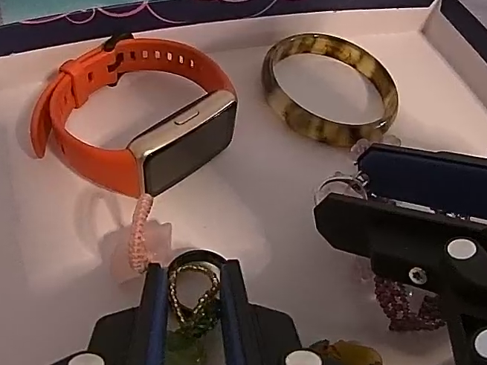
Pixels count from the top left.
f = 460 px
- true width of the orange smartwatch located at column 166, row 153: 65 mm
